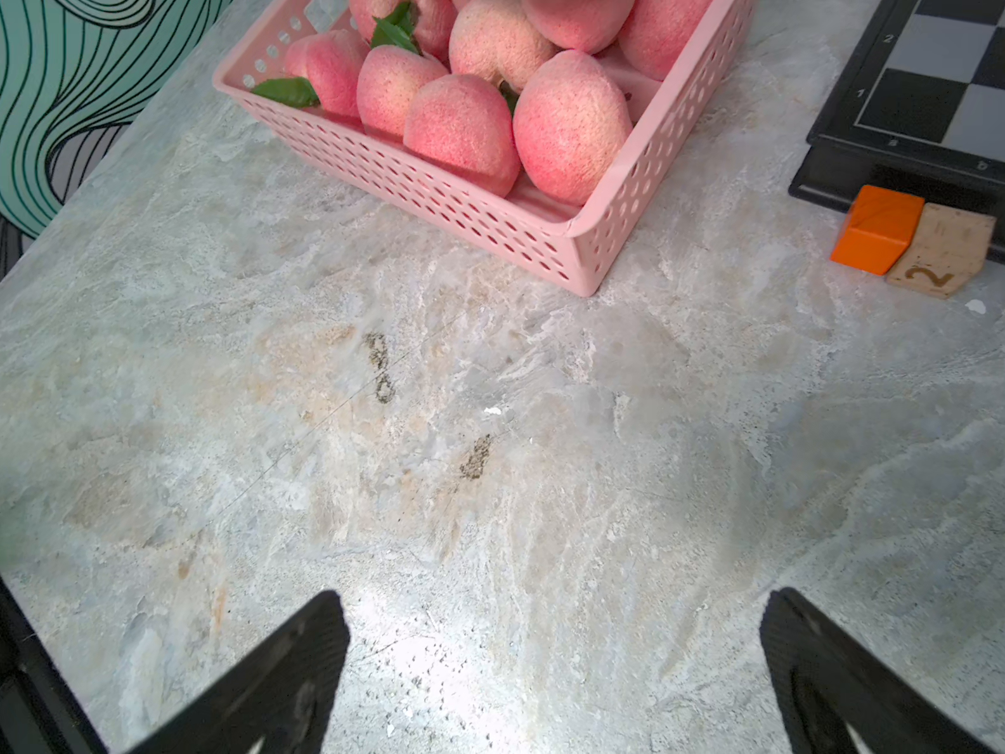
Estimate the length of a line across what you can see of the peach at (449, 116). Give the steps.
Actual size ≈ 6.7 cm
Endpoints: (413, 99), (515, 149)
Apparent size = √((515 - 413)² + (149 - 99)²) = 114 px
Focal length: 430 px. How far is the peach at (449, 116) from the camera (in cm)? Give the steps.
Depth = focal length · actual size / apparent size = 430 · 6.7 / 114 = 25.3 cm
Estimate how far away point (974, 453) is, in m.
0.21
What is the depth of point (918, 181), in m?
0.22
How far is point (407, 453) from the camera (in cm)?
27.7
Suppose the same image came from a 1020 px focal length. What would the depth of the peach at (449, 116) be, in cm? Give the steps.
Depth = focal length · actual size / apparent size = 1020 · 6.7 / 114 = 59.9 cm
